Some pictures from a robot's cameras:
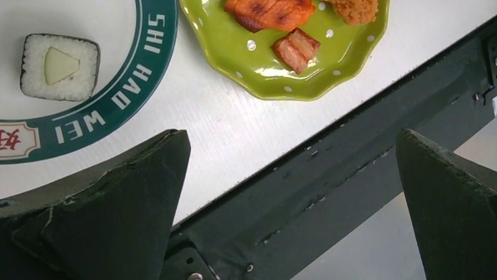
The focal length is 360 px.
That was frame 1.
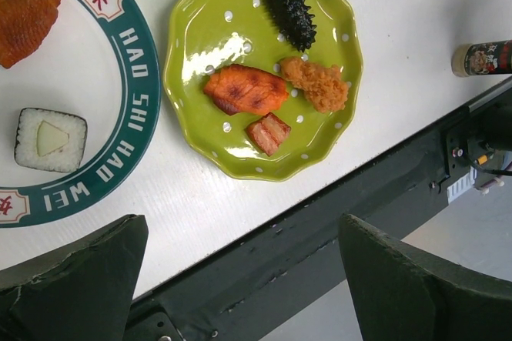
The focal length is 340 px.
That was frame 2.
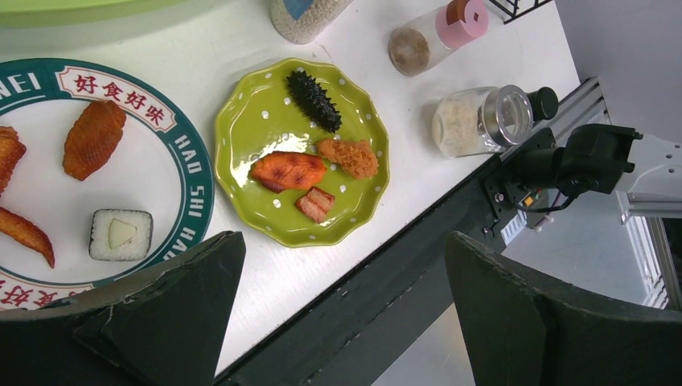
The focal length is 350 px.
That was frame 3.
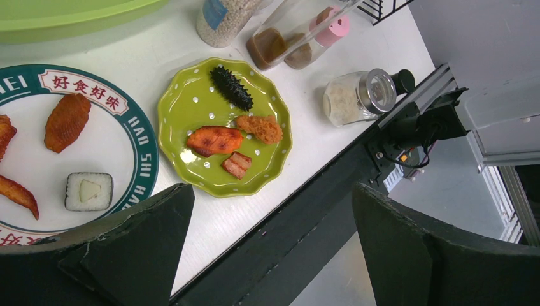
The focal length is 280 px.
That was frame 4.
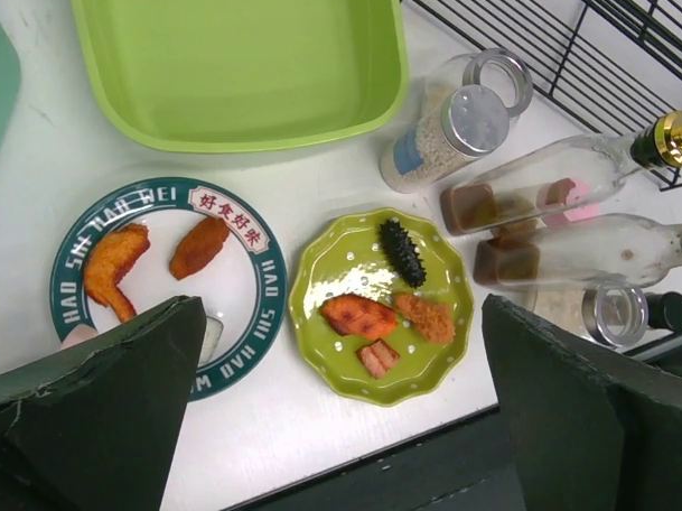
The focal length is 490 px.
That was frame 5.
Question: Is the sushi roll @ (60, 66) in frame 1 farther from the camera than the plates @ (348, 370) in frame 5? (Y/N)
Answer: N

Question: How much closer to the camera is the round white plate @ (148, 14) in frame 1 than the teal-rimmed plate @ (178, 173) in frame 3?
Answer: 5.3 cm

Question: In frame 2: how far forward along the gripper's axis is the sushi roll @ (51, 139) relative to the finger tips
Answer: around 8.3 cm

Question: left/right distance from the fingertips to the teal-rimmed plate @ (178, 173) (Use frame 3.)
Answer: 15.0 cm to the left

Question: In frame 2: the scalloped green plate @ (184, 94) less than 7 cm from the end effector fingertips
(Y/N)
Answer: N

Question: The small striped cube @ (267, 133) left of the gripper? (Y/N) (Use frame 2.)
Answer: N

